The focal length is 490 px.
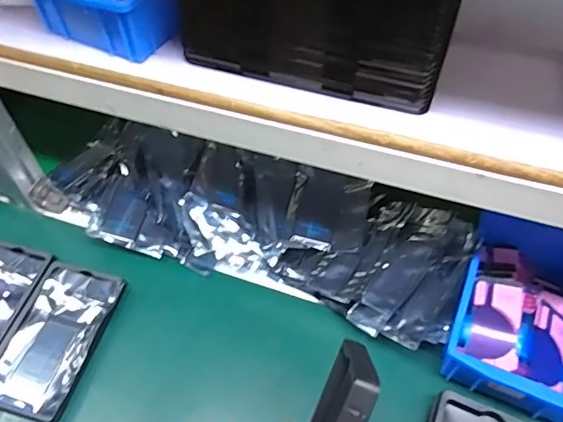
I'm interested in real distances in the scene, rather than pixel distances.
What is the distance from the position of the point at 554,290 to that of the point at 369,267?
8.03 inches

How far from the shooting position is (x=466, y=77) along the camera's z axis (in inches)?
17.03

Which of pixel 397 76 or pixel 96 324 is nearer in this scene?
pixel 397 76

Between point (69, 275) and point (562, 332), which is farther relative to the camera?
point (69, 275)

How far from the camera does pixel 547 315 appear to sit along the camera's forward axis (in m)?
0.505

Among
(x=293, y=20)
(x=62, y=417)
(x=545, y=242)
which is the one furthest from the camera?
(x=545, y=242)

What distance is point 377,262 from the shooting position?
0.533 meters

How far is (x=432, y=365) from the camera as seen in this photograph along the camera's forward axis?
19.68 inches

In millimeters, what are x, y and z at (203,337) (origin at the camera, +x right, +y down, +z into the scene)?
(-85, 136, 533)

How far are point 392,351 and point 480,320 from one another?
9.3cm

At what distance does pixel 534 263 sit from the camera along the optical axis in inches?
21.88

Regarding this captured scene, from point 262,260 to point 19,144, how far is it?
0.320 meters

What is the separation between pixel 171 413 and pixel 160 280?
0.143 meters

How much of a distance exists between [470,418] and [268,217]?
28.1 cm

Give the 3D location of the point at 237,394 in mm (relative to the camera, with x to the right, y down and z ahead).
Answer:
(-46, 188, 506)

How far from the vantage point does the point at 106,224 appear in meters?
0.576

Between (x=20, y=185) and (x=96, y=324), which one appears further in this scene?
(x=20, y=185)

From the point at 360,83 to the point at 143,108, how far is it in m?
0.224

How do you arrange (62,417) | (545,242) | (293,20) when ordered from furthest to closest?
(545,242) → (62,417) → (293,20)

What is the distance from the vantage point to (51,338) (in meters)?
0.520

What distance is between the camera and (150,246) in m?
0.578

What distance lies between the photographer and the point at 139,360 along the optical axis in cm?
52.2

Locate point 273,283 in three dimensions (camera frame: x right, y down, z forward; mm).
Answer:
(-10, 82, 564)
